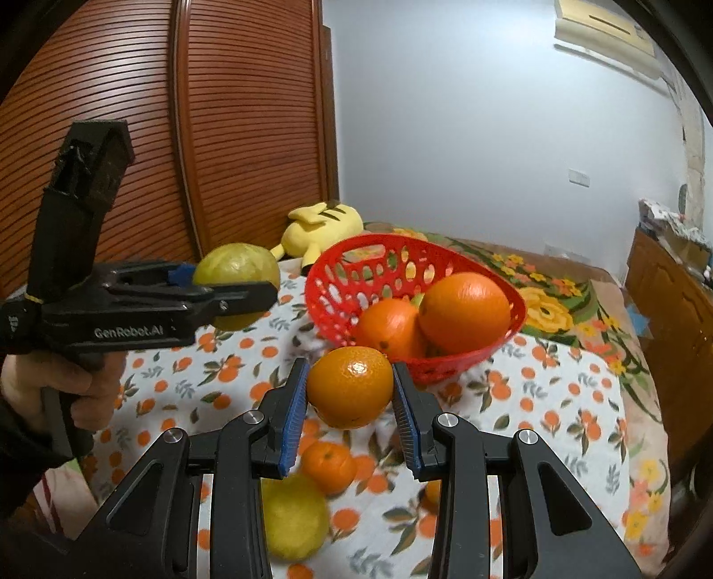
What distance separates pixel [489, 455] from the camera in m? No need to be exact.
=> Its depth is about 0.06 m.
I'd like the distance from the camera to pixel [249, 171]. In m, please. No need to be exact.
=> I'd say 0.87 m.
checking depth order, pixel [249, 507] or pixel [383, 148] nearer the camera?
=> Pixel [249, 507].
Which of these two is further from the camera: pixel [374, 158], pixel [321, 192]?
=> Pixel [374, 158] is farther.
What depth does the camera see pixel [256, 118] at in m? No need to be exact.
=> Roughly 0.80 m.
